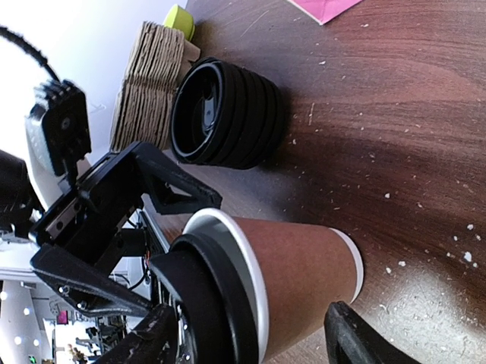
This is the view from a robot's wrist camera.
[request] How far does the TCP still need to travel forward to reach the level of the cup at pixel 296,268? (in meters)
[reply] 0.02 m
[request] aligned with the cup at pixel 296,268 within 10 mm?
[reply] no
